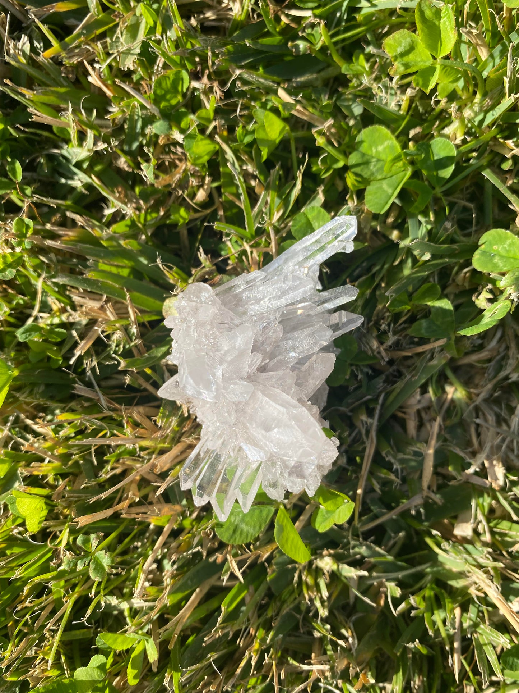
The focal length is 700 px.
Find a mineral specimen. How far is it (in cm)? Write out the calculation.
Position in the image: (260, 374)
Edges: (223, 518), (335, 218)
Apparent size = sqrt((335 - 223)**2 + (518 - 218)**2) = 320 px
Actual size ~ 7.7 cm
Depth = focal length * actual size / apparent size = 700 * 7.7 / 320 = 16.8 cm
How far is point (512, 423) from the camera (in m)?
0.196
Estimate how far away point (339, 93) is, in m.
0.193
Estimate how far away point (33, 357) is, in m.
0.204
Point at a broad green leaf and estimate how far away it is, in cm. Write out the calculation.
Position in the image: (244, 524)
Edges: (218, 536), (274, 509)
Apparent size = sqrt((274 - 218)**2 + (536 - 509)**2) = 62 px
Actual size ~ 1.7 cm
Depth = focal length * actual size / apparent size = 700 * 1.7 / 62 = 19.2 cm
